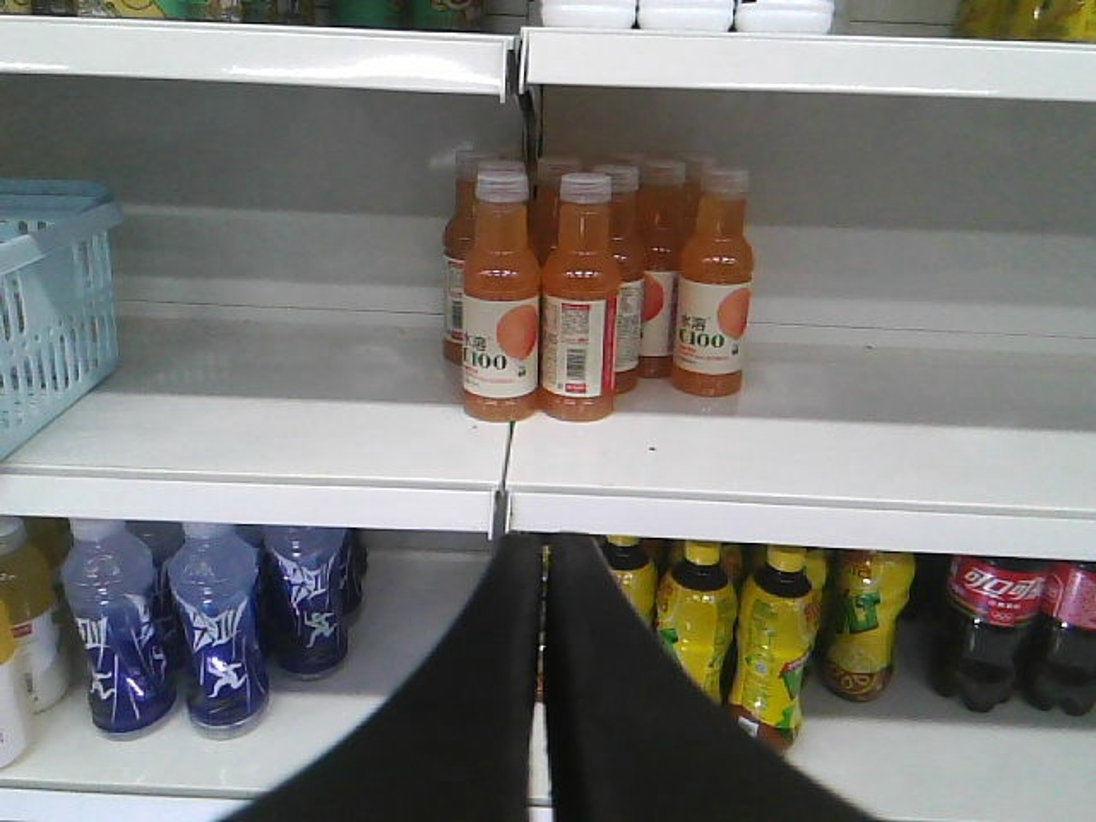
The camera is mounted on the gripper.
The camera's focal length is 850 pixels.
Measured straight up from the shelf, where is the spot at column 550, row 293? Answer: roughly 0.106 m
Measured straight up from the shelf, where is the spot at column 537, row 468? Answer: roughly 0.000 m
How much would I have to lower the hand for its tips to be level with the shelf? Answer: roughly 0.229 m
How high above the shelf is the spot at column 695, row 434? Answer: roughly 0.000 m
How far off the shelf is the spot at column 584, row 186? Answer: roughly 0.188 m
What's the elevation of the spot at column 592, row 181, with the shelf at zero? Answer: roughly 0.191 m
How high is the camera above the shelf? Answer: roughly 0.304 m
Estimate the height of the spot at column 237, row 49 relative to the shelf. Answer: roughly 0.282 m
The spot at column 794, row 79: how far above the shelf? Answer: roughly 0.277 m
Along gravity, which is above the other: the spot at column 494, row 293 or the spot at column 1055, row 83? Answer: the spot at column 1055, row 83
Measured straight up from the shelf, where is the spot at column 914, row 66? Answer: roughly 0.286 m
